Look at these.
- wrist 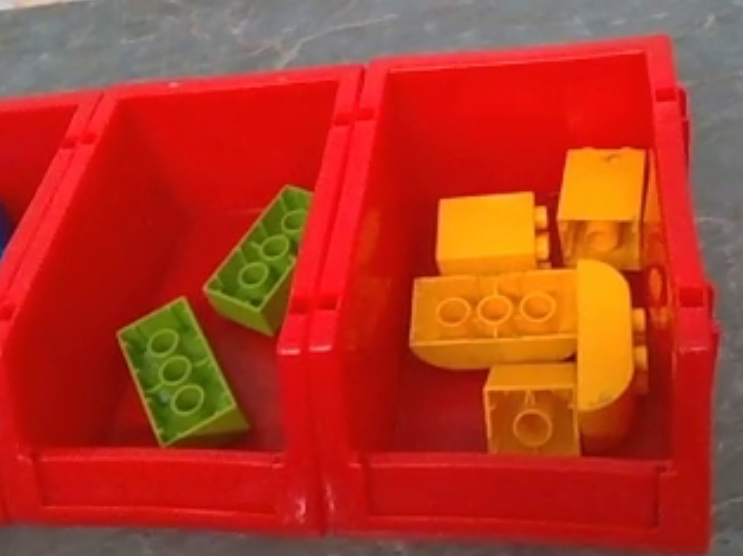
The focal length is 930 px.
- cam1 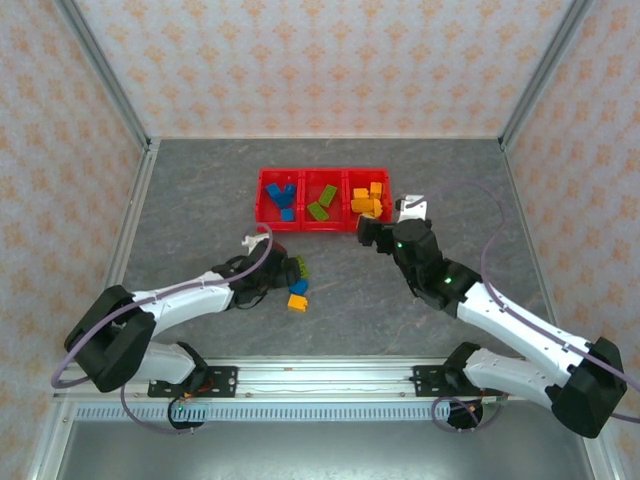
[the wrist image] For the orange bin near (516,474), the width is 12.2 cm.
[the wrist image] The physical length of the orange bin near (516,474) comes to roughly 18.1 cm.
